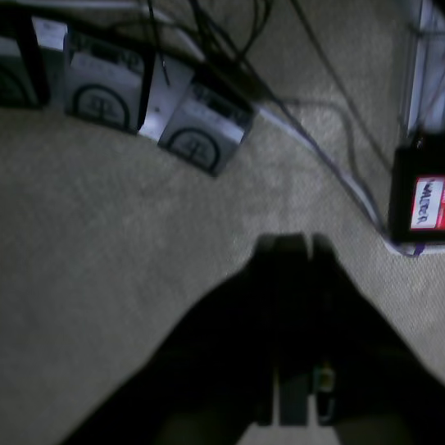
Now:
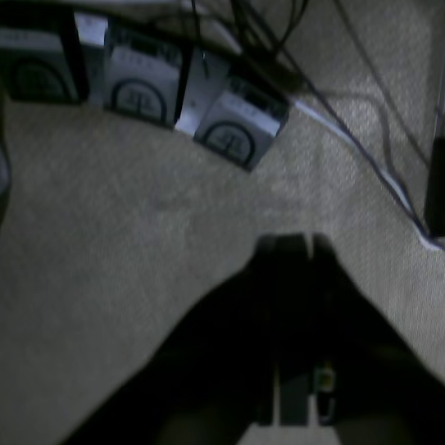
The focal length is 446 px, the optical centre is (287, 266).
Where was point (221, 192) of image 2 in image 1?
[187, 196]
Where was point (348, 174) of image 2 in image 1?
[313, 180]
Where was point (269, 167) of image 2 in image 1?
[234, 173]
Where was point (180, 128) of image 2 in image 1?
[144, 133]
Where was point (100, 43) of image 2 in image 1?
[59, 48]
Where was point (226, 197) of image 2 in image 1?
[192, 201]
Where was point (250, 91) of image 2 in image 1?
[213, 98]
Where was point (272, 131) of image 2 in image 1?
[237, 138]
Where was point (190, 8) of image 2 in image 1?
[149, 14]
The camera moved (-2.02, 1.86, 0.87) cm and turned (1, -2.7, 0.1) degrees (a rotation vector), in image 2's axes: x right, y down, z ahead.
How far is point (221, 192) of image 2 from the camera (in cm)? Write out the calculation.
In image 1: (187, 196)
Lens distortion: small
Corrected for the turn = (187, 196) rotated by (-1, 2.7, -0.1) degrees = (209, 205)
Shift in y = 205 - 192 = 13 px
Pixels from centre = 205 - 266 = -61 px
Depth = (focal length * move down - pixels from centre * move ahead) / shift = (446 * 1.86 - (-61) * 0.87) / 13 = (829.56 - (-53.07)) / 13 = 882.63 / 13 = 67.9 cm
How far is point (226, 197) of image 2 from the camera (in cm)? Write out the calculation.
In image 1: (192, 201)
Lens distortion: small
Corrected for the turn = (192, 201) rotated by (-1, 2.7, -0.1) degrees = (214, 210)
Shift in y = 210 - 197 = 13 px
Pixels from centre = 210 - 266 = -56 px
Depth = (focal length * move down - pixels from centre * move ahead) / shift = (446 * 1.86 - (-56) * 0.87) / 13 = (829.56 - (-48.72)) / 13 = 878.28 / 13 = 67.6 cm
